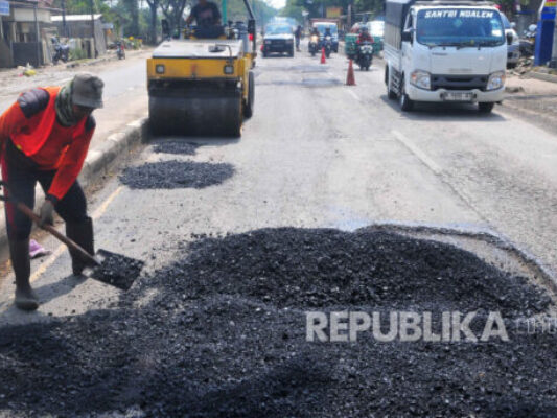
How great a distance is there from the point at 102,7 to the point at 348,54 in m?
36.9

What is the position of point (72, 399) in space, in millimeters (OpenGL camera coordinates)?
(-1025, -950, -3224)

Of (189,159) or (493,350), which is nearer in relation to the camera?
(493,350)

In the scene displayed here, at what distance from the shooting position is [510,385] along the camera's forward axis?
3.33 m

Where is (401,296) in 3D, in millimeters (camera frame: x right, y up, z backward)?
(828, -587, -4424)

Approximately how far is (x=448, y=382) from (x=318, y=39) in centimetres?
4118

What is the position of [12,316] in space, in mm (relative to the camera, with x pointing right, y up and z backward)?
(-1767, -710, -4280)

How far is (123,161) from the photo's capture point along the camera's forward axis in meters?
9.48

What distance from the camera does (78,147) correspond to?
4.43 m

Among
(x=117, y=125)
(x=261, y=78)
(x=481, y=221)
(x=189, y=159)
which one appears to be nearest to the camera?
(x=481, y=221)

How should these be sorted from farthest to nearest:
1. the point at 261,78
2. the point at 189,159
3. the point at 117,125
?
the point at 261,78
the point at 117,125
the point at 189,159

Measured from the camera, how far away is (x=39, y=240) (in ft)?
19.2

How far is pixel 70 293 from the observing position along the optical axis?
468 cm

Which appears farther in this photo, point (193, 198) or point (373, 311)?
point (193, 198)

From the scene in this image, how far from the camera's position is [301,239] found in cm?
540

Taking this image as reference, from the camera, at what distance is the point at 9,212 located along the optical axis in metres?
4.38

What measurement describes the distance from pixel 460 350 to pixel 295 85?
18.3 m

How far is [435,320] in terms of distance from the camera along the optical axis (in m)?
4.07

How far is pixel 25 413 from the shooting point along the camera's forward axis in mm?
3139

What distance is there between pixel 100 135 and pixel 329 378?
816 centimetres

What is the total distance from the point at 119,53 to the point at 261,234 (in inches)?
1595

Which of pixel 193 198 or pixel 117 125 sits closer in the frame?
pixel 193 198

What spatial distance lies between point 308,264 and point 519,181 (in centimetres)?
425
